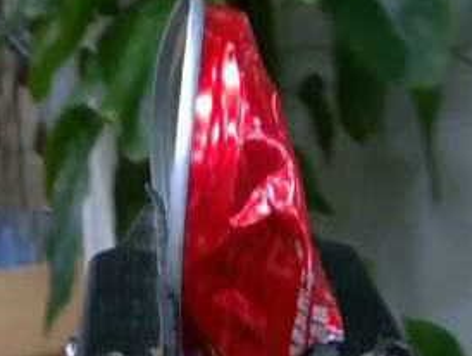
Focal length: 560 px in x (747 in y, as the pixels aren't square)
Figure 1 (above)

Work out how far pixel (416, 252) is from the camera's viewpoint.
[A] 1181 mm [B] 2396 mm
A
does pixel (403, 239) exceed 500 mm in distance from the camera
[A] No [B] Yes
B
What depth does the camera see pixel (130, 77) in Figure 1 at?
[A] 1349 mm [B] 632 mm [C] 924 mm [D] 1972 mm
B
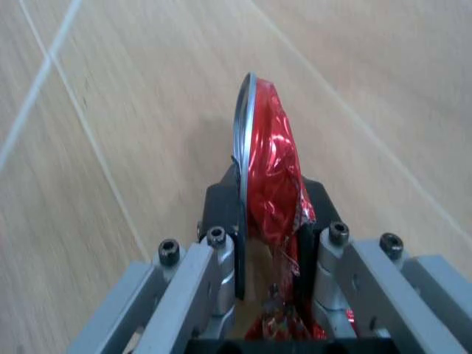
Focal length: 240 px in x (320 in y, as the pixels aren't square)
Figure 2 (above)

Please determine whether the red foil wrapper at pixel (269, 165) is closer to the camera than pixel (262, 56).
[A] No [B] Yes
B
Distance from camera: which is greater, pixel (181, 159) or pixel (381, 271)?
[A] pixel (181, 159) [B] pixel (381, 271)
A
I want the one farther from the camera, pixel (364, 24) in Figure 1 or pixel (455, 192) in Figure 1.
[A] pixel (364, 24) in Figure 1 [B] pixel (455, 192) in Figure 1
B
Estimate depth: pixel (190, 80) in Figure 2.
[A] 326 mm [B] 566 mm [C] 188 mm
C
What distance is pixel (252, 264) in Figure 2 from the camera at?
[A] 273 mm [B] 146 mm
B
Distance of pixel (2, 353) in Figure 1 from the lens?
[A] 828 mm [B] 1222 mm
B
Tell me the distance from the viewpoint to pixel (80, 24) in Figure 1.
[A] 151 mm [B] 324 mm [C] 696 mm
C
